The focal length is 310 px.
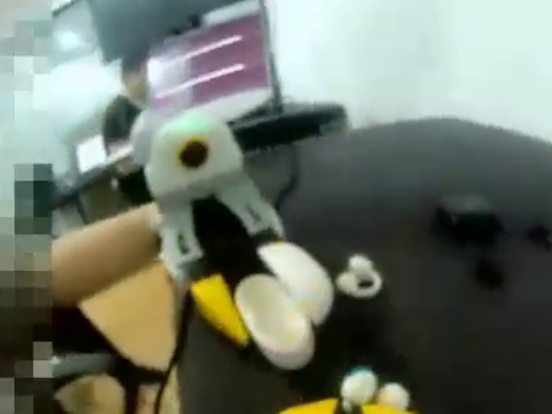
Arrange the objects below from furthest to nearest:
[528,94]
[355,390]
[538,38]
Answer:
1. [528,94]
2. [538,38]
3. [355,390]

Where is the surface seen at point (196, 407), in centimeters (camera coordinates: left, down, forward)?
(5.2, 10.7, 14.2)

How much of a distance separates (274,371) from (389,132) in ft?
1.934

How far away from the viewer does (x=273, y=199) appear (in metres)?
0.394

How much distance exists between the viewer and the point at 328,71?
4.445 ft

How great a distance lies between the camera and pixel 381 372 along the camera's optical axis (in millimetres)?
130

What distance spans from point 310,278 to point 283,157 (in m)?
0.479

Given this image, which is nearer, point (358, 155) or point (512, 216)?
point (512, 216)

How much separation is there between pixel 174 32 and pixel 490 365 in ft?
3.016

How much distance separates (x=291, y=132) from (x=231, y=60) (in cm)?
65.1

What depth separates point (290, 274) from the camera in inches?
5.45

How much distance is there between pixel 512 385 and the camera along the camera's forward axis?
0.093 m

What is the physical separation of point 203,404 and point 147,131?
0.196 meters

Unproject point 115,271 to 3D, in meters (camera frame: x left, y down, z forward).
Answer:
(0.186, 0.062, 0.309)

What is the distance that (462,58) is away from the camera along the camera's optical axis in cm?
61.8

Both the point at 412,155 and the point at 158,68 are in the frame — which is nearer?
the point at 412,155

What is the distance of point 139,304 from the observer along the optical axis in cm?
163.7

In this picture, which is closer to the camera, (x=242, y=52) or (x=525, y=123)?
(x=525, y=123)

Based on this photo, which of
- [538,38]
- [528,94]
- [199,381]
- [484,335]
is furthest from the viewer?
[528,94]

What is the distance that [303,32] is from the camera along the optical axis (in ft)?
4.767

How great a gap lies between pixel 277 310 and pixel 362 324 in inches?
2.22

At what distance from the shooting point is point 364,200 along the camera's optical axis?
1.057 feet

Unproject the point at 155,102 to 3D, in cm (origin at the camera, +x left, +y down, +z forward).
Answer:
(35.0, -30.3, 79.0)
